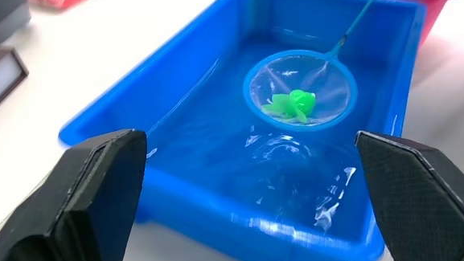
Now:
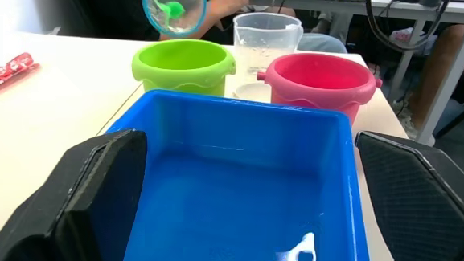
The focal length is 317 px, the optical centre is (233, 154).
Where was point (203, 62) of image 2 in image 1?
out of view
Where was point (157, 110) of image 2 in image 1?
out of view
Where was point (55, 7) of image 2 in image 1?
out of view
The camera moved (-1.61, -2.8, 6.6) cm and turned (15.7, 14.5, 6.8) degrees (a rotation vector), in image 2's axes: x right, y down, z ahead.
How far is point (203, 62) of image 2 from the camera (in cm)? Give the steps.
In image 1: out of view, so can't triangulate
Depth by eye ≈ 40.5 cm
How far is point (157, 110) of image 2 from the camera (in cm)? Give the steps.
In image 1: out of view, so can't triangulate
Depth by eye ≈ 30.9 cm
